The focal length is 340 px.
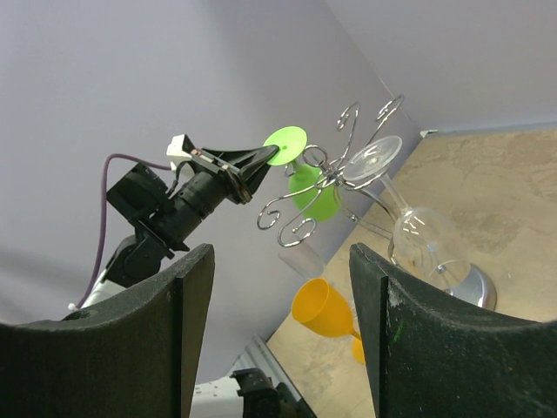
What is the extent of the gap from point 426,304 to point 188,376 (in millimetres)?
76

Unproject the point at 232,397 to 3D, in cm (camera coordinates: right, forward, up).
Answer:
(-8.1, 53.1, -28.7)

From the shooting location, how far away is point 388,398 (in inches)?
3.75

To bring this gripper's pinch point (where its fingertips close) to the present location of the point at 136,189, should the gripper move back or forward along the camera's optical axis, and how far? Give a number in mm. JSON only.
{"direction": "forward", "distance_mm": 288}

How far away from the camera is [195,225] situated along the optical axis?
49.3cm

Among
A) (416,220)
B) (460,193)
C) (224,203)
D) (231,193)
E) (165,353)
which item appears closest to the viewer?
(165,353)

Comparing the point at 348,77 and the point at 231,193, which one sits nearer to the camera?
the point at 231,193

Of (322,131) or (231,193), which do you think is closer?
(231,193)

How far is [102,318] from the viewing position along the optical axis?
0.228 feet

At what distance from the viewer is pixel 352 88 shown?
0.899 m

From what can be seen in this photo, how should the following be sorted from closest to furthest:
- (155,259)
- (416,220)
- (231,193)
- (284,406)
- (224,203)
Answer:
(416,220) < (155,259) < (231,193) < (284,406) < (224,203)

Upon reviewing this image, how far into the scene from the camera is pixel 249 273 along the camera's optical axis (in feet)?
2.835

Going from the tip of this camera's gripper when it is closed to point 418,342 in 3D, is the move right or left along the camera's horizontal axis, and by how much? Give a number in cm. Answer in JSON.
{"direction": "right", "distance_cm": 3.0}

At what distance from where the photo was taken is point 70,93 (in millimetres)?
682

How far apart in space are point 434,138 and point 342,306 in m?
0.590

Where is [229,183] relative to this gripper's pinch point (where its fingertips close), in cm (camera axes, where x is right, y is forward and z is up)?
(-7.7, 33.7, 5.9)

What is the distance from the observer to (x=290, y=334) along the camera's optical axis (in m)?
0.816

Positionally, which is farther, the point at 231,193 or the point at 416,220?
the point at 231,193

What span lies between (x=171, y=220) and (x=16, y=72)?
1.603 ft

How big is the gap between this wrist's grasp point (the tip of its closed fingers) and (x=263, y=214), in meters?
0.682

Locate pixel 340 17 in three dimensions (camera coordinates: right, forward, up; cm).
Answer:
(14.1, 84.4, 48.8)

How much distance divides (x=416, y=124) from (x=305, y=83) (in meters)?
0.361

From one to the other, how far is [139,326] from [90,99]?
0.767m

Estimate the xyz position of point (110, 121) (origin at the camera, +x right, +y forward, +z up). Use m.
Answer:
(-0.367, 0.714, 0.194)

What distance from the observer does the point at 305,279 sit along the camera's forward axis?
928 millimetres

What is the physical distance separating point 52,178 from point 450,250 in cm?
74.1

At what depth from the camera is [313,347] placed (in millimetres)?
731
